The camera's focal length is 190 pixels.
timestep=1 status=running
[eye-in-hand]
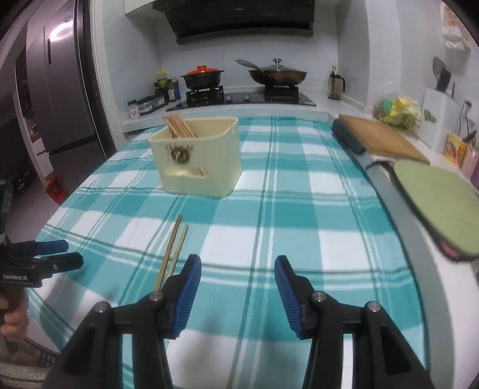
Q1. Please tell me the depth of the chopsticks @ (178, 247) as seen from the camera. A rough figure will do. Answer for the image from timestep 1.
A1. 28 cm

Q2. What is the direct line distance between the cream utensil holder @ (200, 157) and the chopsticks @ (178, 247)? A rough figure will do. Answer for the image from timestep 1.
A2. 15 cm

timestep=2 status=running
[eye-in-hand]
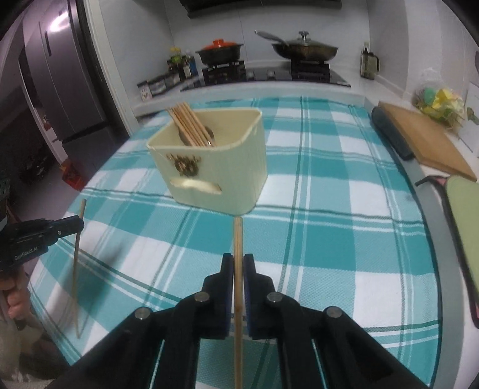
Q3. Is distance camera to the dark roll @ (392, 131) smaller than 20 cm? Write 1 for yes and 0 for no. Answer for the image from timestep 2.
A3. 0

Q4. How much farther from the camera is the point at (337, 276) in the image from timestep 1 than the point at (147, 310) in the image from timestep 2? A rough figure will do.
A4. 15 cm

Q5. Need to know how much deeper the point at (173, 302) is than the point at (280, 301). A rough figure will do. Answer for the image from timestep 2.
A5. 14 cm

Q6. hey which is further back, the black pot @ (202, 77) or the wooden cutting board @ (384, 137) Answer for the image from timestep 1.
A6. The black pot

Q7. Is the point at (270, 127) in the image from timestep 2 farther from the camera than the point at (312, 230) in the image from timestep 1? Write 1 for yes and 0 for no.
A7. 1

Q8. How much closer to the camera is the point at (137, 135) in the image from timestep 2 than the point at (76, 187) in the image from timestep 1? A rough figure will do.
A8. 52 cm

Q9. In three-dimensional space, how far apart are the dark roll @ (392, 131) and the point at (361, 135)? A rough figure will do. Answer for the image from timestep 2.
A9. 10 cm

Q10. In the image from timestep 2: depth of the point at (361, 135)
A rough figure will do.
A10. 42 cm

